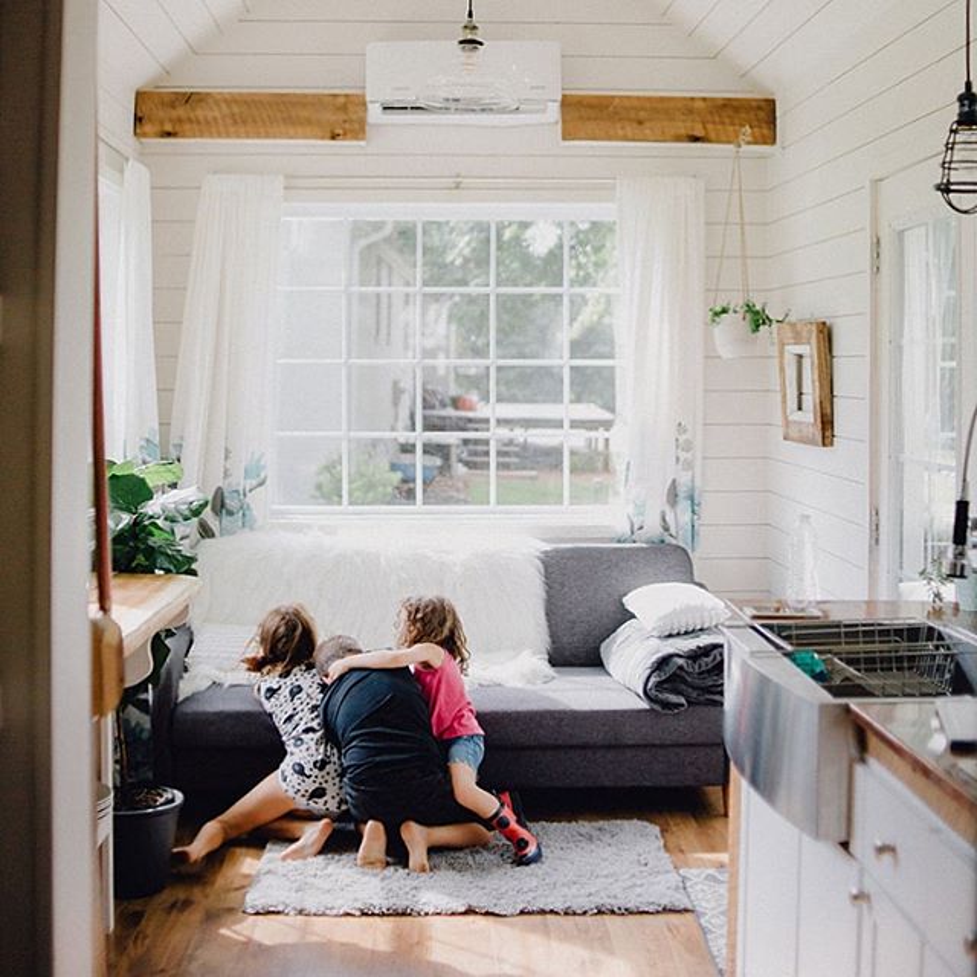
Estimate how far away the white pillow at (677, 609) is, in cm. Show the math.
Opposite edges: (631, 615), (722, 601)
Actual size ≈ 31.0 cm
Apparent size = √((722 - 631)² + (615 - 601)²) = 92 px
Focal length ≈ 1350 px
Distance from the camera = focal length · actual size / apparent size = 1350 · 31.0 / 92 = 454.9 cm
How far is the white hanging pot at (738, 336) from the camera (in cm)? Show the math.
Opposite edges: (711, 336), (760, 336)
Actual size ≈ 18.2 cm
Apparent size = 760 - 711 = 49 px
Distance from the camera = focal length · actual size / apparent size = 1350 · 18.2 / 49 = 501.4 cm
